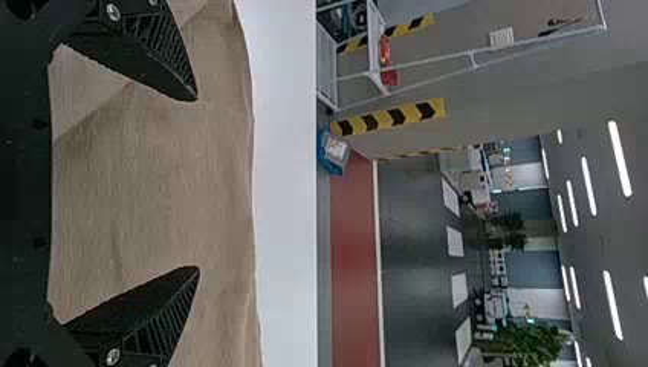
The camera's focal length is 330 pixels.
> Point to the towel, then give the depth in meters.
(161, 199), 0.29 meters
